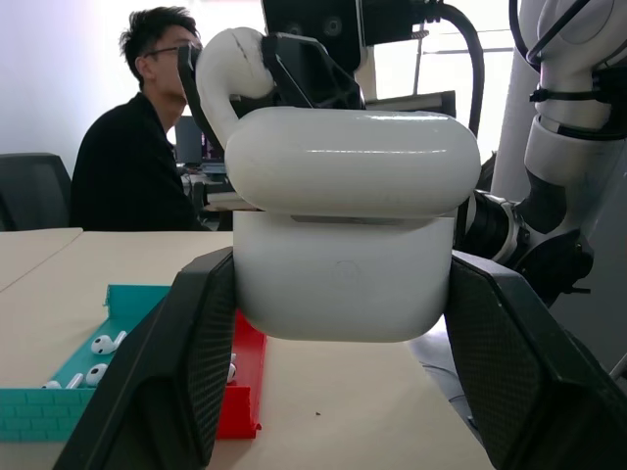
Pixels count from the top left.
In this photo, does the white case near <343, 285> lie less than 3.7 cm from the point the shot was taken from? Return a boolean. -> false
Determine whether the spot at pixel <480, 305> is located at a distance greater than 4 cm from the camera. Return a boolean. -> true
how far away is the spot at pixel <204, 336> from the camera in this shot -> 6.7 cm
